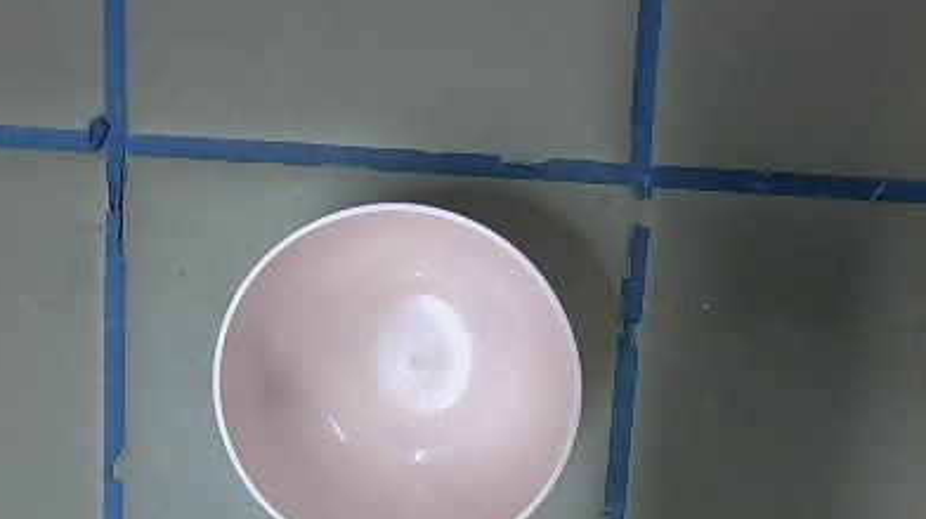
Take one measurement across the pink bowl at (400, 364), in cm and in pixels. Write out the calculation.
Actual size ≈ 15.3 cm
Edges: (213, 384), (579, 384)
Size in pixels = 579 - 213 = 366 px
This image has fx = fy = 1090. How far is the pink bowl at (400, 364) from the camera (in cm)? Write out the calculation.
Distance = focal length * actual size / size in pixels = 1090 * 15.3 / 366 = 45.6 cm
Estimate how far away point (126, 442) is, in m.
0.521
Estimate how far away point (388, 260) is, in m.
0.486
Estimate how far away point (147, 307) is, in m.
0.510
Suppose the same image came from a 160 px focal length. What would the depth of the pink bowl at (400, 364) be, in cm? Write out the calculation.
Distance = focal length * actual size / size in pixels = 160 * 15.3 / 366 = 6.7 cm
